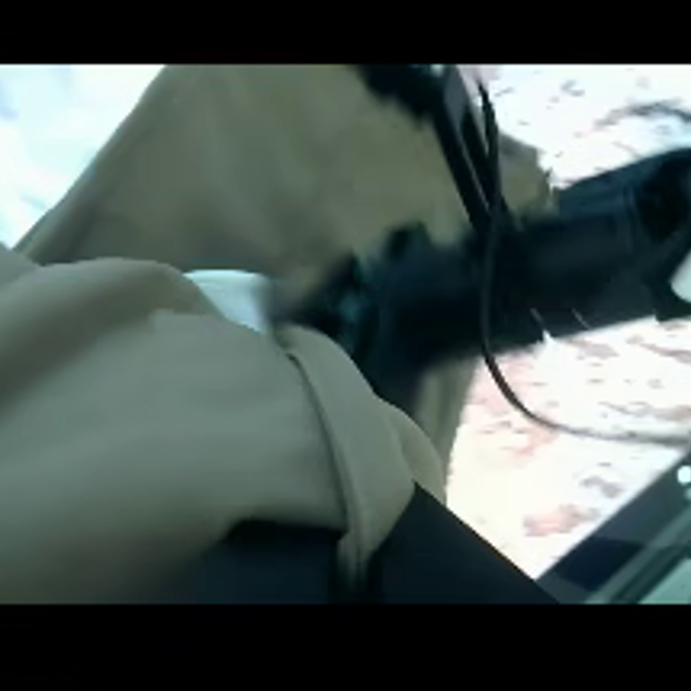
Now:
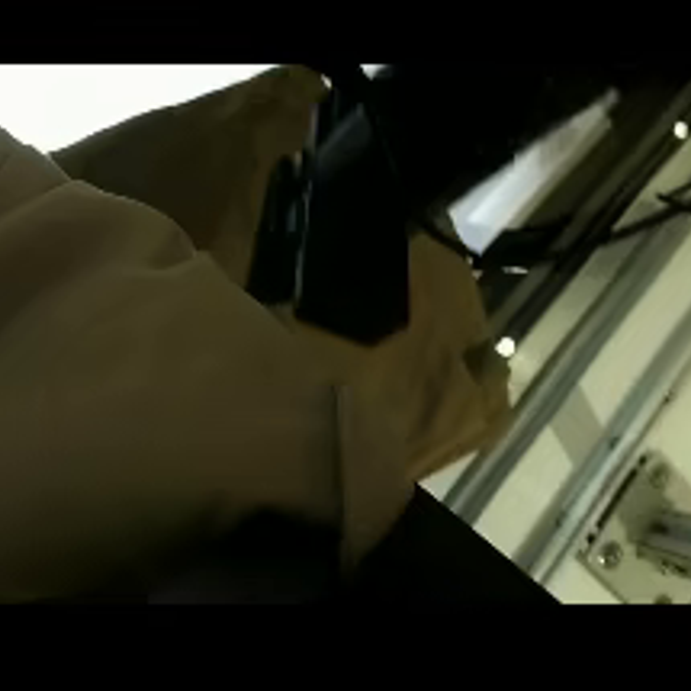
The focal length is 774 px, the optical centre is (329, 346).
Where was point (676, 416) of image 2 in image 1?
out of view
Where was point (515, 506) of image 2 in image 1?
out of view
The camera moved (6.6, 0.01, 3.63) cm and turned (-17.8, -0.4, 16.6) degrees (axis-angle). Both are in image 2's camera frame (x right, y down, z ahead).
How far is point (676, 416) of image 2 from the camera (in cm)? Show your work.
Match in image 1: out of view, so can't triangulate
Estimated depth ≈ 54.9 cm
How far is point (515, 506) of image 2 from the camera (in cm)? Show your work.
Match in image 1: out of view, so can't triangulate
Estimated depth ≈ 49.3 cm
